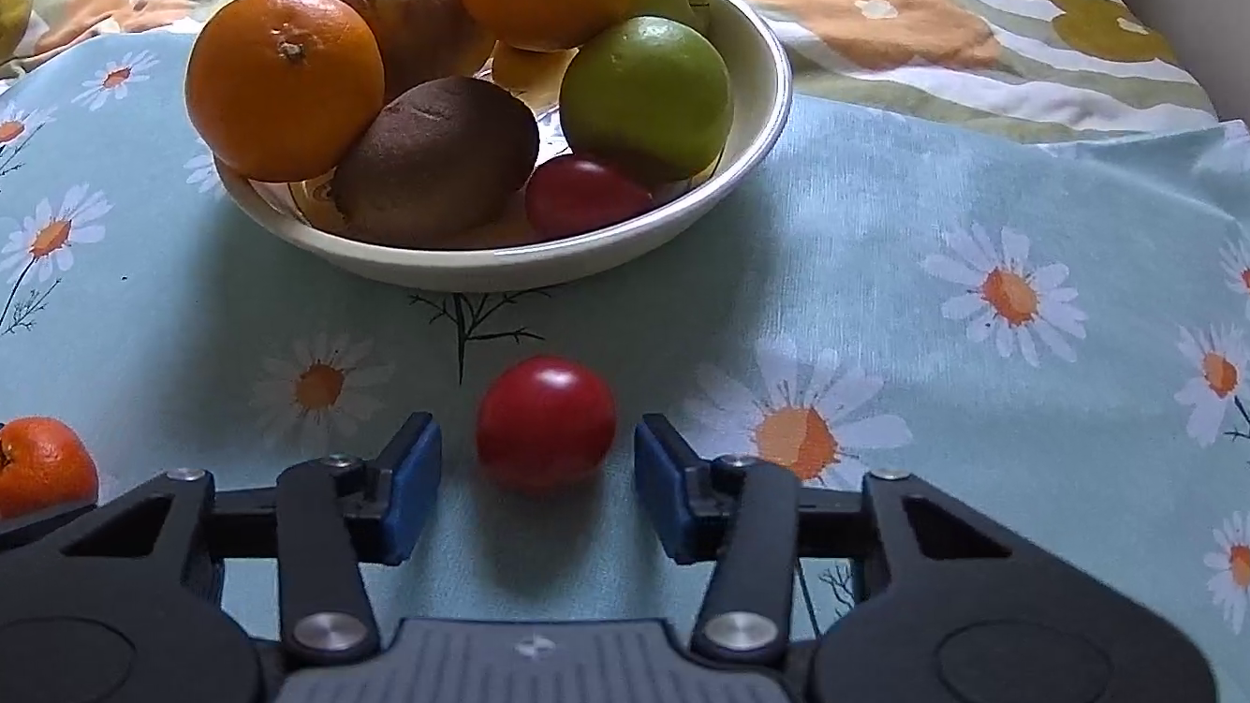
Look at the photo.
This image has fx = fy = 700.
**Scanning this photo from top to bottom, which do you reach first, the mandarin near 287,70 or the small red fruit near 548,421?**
the mandarin

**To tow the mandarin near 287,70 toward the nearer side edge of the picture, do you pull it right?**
no

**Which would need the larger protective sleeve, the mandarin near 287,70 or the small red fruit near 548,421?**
the mandarin

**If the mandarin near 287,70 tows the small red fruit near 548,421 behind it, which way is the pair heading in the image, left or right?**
left

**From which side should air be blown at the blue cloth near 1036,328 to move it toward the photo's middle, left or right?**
right

